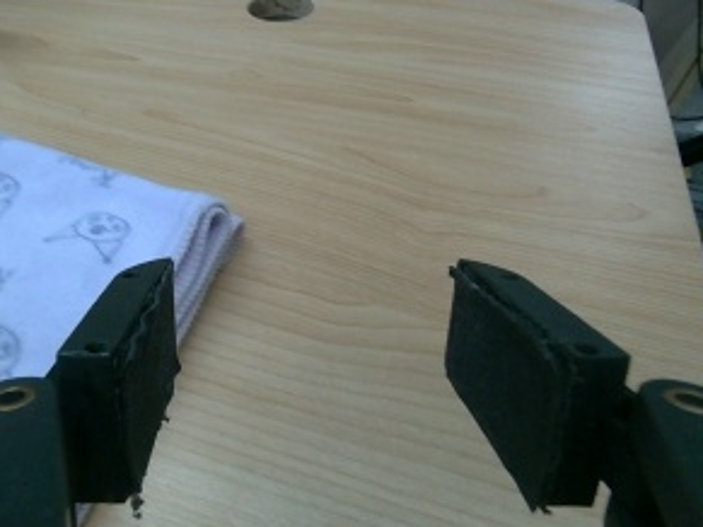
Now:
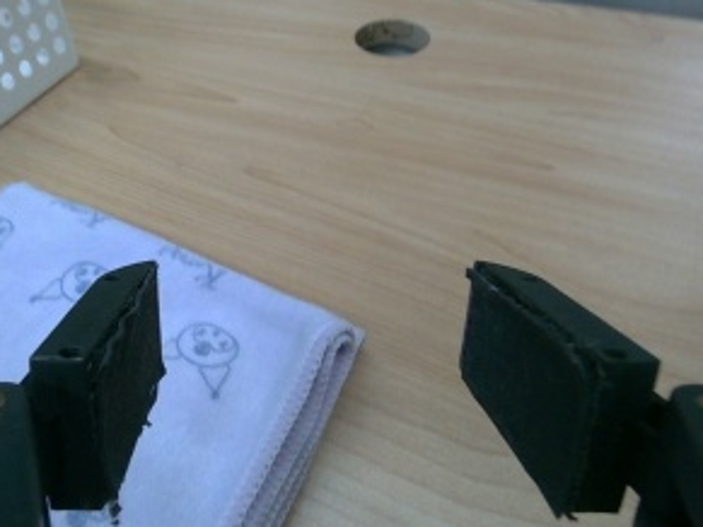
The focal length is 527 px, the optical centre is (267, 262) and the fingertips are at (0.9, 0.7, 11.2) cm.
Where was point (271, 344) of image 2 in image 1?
[157, 222]
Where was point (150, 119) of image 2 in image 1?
[58, 76]
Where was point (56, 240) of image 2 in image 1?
out of view
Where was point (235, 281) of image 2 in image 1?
[128, 181]
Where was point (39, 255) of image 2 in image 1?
out of view
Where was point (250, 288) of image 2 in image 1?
[140, 185]
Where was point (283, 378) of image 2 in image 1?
[166, 244]
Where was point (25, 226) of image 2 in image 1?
out of view
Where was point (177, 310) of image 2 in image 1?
[75, 204]
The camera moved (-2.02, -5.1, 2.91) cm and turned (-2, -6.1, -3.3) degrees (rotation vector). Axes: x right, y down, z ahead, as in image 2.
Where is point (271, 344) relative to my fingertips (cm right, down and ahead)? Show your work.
Match in image 1: (157, 222)
Lens distortion: small
Corrected for the turn = (157, 222) rotated by (2, 6.1, 3.3) degrees = (217, 200)
Parallax in y = 200 - 344 = -144 px
Pixels from centre = 200 - 262 = -62 px
Depth = (focal length × move down - pixels from centre × move ahead) / parallax = (527 × (-5.1) - (-62) × 2.91) / (-144) = (-2687.7 - (-180.42)) / (-144) = -2507.28 / (-144) = 17.4 cm
Right of the camera = (x - centre x) × depth / focal length = (271 - 267) × 17.4 / 527 = 0.1 cm
Down from the camera = (y - centre y) × depth / focal length = (344 - 262) × 17.4 / 527 = 2.7 cm
Offset = (right, down, depth) - fingertips = (0.1, 2.7, 17.4) - (0.9, 0.7, 11.2) = (-0.8, 2.0, 6.2) cm
Between the fingers? no
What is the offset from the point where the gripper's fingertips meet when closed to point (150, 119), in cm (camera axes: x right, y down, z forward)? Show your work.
Match in image 1: (58, 76)
Lens distortion: small
Corrected for the turn = (58, 76) rotated by (2, 6.1, 3.3) degrees = (129, 52)
Parallax in y = 52 - 119 = -67 px
Pixels from centre = 52 - 262 = -210 px
Depth = (focal length × move down - pixels from centre × move ahead) / parallax = (527 × (-5.1) - (-210) × 2.91) / (-67) = (-2687.7 - (-611.1)) / (-67) = -2076.6 / (-67) = 31.0 cm
Right of the camera = (x - centre x) × depth / focal length = (150 - 267) × 31.0 / 527 = -6.9 cm
Down from the camera = (y - centre y) × depth / focal length = (119 - 262) × 31.0 / 527 = -8.4 cm
Offset = (right, down, depth) - fingertips = (-6.9, -8.4, 31.0) - (0.9, 0.7, 11.2) = (-7.8, -9.1, 19.8) cm
Between the fingers? no
